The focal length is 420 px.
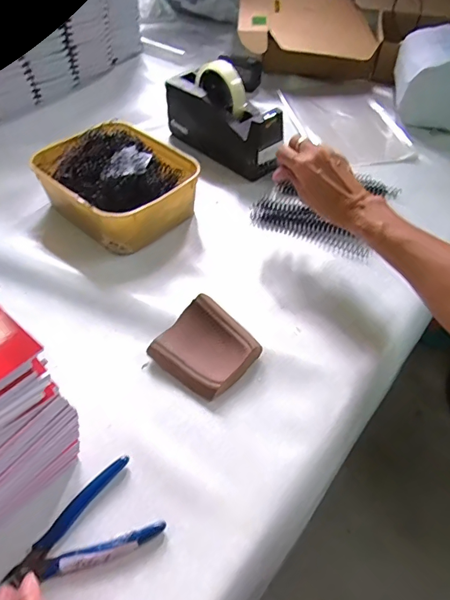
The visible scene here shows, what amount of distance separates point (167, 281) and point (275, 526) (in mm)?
292

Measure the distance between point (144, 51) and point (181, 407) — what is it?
894mm

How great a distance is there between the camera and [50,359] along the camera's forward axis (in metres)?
0.44

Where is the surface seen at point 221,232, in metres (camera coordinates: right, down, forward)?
(-0.005, -0.094, 0.586)

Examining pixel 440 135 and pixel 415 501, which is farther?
pixel 415 501

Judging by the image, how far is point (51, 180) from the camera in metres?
0.53

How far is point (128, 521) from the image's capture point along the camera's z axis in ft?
1.10

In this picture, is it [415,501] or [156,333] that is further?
[415,501]

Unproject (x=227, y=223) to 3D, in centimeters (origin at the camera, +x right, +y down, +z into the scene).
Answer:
(0.4, -10.8, 59.5)

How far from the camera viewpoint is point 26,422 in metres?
0.30

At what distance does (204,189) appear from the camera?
0.63 metres

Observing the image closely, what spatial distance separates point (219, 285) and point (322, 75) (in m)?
0.60

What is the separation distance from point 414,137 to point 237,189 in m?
0.35

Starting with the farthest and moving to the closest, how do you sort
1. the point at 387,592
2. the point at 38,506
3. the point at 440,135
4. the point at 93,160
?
the point at 387,592
the point at 440,135
the point at 93,160
the point at 38,506

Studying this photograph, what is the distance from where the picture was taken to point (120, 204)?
50.7 centimetres

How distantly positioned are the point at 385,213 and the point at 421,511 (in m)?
1.07

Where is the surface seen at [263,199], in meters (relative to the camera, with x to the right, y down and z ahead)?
(0.057, -0.146, 0.610)

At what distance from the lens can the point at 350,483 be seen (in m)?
1.19

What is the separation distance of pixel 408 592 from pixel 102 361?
109.1 cm

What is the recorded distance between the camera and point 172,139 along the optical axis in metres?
0.73

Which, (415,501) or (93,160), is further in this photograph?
(415,501)

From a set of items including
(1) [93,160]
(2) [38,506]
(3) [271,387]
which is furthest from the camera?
(1) [93,160]

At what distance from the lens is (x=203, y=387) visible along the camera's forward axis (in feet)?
1.33
